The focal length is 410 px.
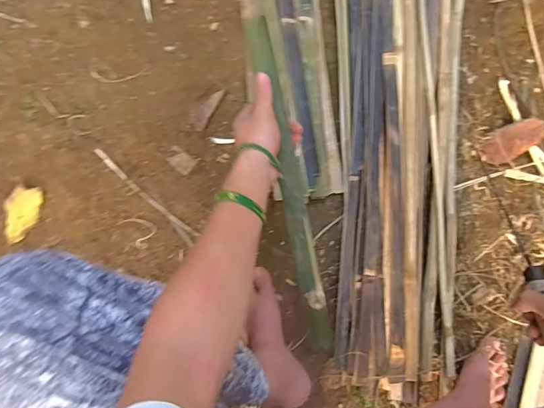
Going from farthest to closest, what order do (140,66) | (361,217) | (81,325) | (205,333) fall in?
1. (140,66)
2. (361,217)
3. (81,325)
4. (205,333)

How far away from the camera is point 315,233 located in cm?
74.5

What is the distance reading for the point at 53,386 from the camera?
1.200 ft

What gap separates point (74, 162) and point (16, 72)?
210 mm

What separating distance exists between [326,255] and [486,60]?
0.505 m

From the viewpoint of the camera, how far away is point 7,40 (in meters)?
0.804

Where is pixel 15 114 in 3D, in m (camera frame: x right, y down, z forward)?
(-0.456, -0.160, 0.762)

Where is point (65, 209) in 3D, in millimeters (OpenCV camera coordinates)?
(-364, 10, 744)

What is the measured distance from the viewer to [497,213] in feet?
2.510

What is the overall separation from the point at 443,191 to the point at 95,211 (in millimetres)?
637

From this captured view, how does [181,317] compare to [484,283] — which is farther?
[484,283]

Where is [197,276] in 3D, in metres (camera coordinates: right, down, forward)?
(-0.067, 0.067, 0.376)

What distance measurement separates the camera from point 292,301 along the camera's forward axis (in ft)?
2.430

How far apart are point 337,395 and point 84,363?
1.601 feet

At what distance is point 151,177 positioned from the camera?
0.754 meters

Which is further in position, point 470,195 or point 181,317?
point 470,195

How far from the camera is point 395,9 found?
772 millimetres

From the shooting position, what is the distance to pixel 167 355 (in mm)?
326

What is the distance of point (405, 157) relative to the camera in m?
0.734

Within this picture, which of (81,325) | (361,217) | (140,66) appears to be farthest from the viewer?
(140,66)

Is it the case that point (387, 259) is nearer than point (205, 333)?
No

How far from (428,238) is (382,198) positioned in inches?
4.64

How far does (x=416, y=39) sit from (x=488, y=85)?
17.0 cm
